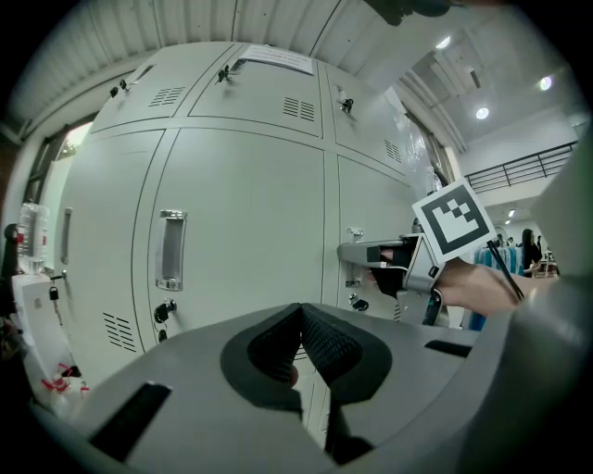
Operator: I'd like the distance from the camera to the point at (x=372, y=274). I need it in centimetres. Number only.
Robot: 20.6
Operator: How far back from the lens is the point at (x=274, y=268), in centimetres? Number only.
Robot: 19.0
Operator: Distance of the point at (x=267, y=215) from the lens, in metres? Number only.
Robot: 0.192
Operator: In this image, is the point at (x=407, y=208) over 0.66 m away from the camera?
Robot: no
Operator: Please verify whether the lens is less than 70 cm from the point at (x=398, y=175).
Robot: yes
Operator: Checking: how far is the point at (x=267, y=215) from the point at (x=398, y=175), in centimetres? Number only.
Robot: 36.6
